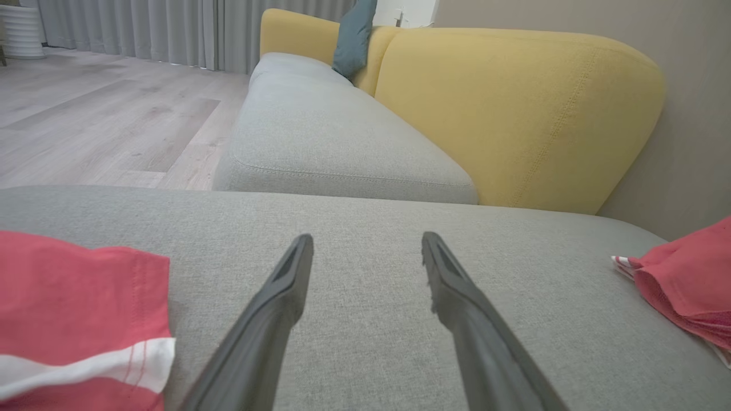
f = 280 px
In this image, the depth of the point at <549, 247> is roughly 34.8 cm.
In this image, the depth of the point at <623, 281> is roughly 31.1 cm.
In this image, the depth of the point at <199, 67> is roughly 289.0 cm.
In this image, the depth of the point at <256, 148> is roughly 51.2 cm.
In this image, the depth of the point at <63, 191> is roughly 27.5 cm.
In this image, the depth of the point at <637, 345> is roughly 22.8 cm.
